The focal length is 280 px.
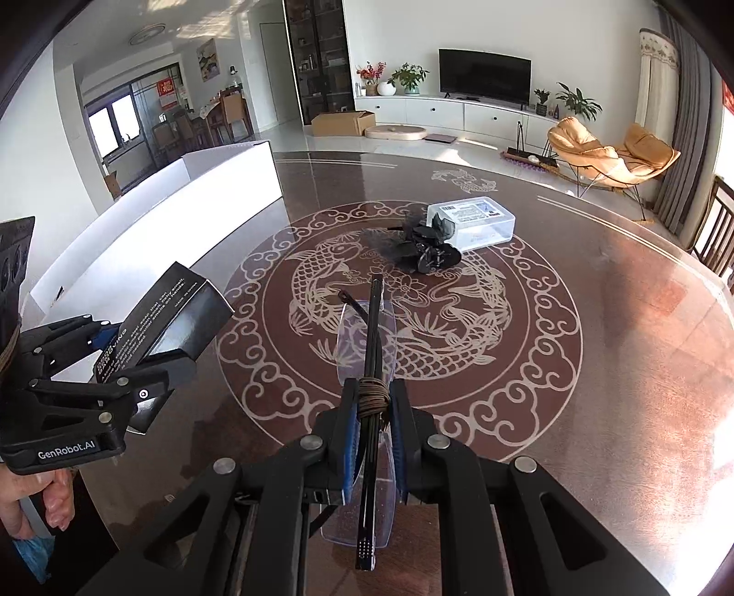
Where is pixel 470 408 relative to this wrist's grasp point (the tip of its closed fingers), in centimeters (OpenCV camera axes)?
(6.8, 2.9, 5.1)

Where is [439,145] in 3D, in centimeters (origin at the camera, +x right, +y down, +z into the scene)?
(59.9, -151.3, 213.2)

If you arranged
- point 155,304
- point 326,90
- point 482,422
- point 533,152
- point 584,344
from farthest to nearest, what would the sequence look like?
point 326,90
point 533,152
point 584,344
point 482,422
point 155,304

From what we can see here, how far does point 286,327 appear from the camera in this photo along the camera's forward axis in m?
0.242

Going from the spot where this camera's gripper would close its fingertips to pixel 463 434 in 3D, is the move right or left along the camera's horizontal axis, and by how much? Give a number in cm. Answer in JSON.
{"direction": "right", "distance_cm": 5.9}

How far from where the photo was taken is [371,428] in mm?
102

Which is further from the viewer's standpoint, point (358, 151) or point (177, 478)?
point (358, 151)

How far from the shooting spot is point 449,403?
0.185 meters

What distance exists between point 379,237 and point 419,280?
86 millimetres

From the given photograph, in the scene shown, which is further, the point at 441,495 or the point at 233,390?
the point at 233,390

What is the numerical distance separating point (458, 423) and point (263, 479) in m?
0.144

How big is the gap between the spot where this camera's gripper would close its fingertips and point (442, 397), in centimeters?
7.9

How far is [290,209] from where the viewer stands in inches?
15.44

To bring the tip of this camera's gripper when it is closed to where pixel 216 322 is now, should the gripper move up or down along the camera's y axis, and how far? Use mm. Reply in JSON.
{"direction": "up", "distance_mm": 32}

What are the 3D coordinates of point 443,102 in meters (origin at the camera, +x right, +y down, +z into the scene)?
(0.690, -2.050, 2.093)

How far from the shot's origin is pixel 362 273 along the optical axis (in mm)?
279

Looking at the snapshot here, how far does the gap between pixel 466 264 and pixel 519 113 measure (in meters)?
2.629

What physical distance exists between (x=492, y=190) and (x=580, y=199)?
18.9 centimetres

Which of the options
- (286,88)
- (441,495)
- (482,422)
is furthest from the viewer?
(286,88)

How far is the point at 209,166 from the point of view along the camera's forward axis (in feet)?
1.429

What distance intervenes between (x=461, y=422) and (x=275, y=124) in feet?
17.007

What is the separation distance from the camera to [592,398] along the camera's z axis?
16.7 centimetres

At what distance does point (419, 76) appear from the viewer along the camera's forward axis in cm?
207.2

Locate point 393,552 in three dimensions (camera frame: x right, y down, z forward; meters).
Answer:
(0.013, 0.140, 0.122)

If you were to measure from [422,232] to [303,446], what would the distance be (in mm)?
237

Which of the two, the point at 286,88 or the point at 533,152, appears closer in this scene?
the point at 533,152

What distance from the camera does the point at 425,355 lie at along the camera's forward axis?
0.212 metres
